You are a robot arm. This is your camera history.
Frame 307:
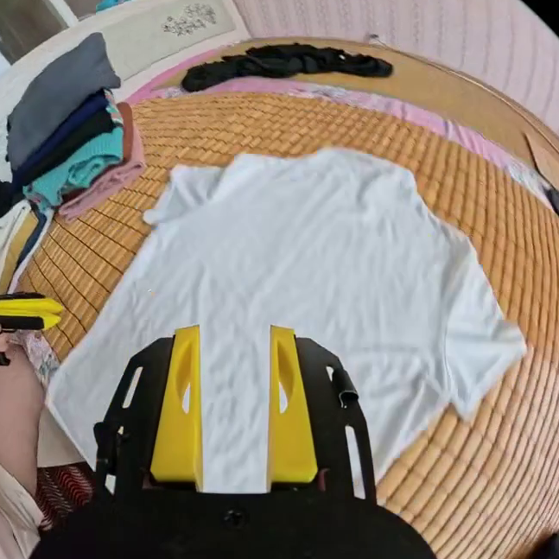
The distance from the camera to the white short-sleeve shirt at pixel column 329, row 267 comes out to 30.1 cm.
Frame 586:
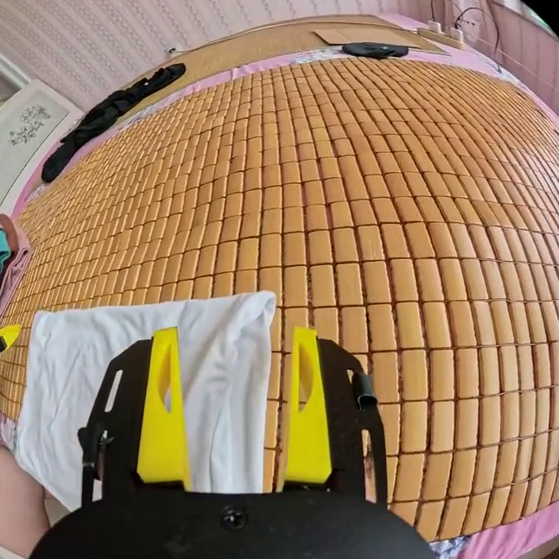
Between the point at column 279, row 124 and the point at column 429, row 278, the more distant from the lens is the point at column 279, row 124.
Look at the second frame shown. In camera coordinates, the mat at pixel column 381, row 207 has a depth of 23.3 cm.
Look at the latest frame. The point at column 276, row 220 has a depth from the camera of 25.1 cm.
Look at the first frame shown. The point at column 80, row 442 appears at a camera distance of 20.9 cm.
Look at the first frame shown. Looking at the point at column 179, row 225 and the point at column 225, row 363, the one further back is the point at column 179, row 225.
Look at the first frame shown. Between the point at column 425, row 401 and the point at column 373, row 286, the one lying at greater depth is the point at column 373, row 286.
